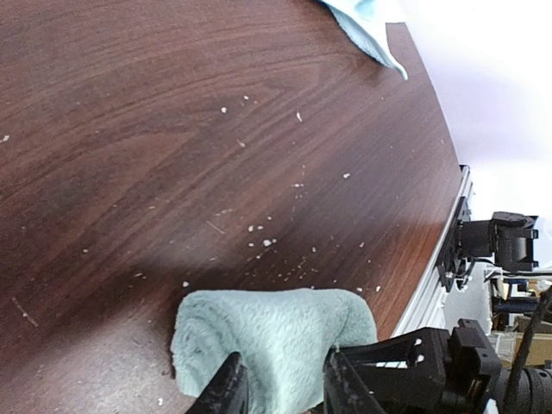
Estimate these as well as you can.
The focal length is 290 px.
**Question:** Estimate, in the real 3D scene, the distance from the point at (167, 394) to the point at (96, 161).
A. 13 cm B. 28 cm C. 6 cm
**Answer:** A

**Question:** In this picture, how far from the camera is the point at (96, 161)?
A. 6 cm B. 12 cm
**Answer:** B

**Question:** Next, the distance between the point at (189, 139) and the point at (322, 351).
A. 14 cm B. 9 cm
**Answer:** A

**Question:** Give me the depth of the point at (189, 139).
A. 25 cm B. 16 cm
**Answer:** B

**Question:** What is the depth separation between the point at (61, 374) and the point at (218, 268), the farther of the two?
A. 7 cm B. 26 cm C. 3 cm D. 13 cm
**Answer:** A

**Question:** Can you tell if the point at (322, 351) is more than 26 cm away from the camera?
A. No B. Yes
**Answer:** A

**Question:** How far does the point at (218, 268) sit from the point at (61, 374)?
A. 11 cm B. 32 cm C. 19 cm D. 56 cm
**Answer:** A

**Question:** Give me the range from the camera to the point at (167, 394).
A. 4 cm B. 7 cm C. 14 cm
**Answer:** C

